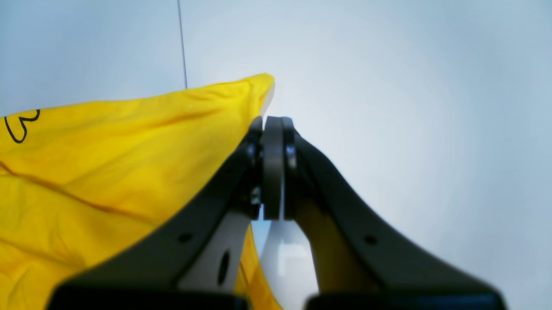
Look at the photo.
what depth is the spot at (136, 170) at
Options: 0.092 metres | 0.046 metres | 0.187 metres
0.187 metres
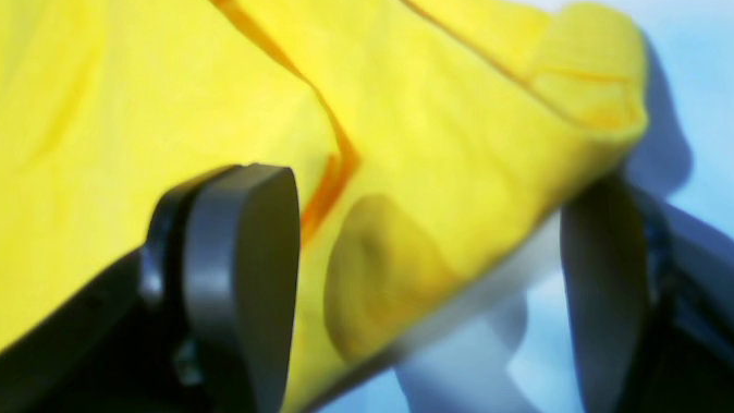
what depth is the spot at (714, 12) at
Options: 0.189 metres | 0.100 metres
0.100 metres
